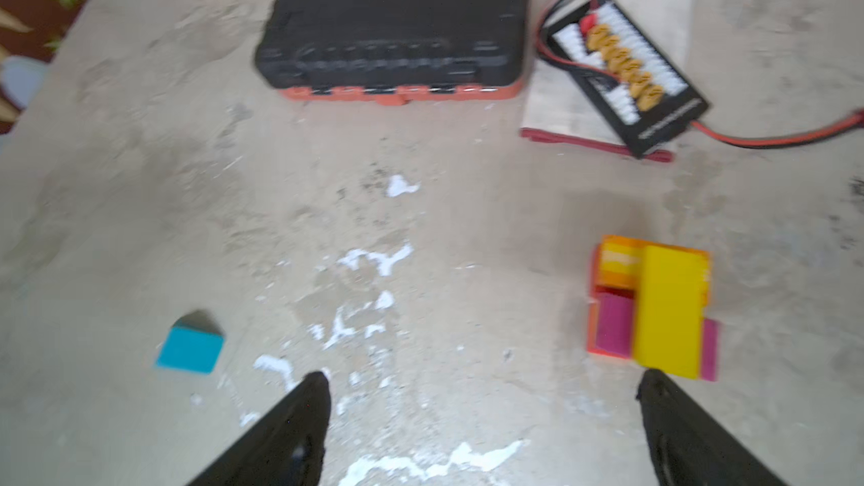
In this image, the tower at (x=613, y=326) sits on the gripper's right.
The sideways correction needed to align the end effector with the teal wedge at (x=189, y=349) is 9.6 inches to the left.
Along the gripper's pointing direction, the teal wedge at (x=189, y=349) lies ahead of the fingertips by 5.7 inches.
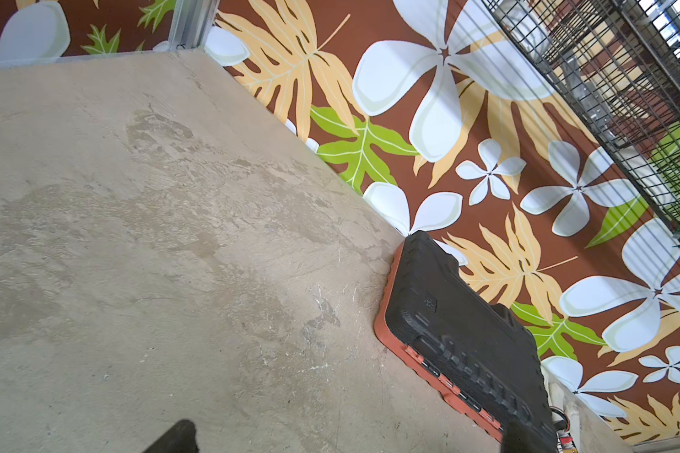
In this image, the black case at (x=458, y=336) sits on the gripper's right.
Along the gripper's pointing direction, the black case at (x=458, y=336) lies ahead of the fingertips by 9.0 inches.
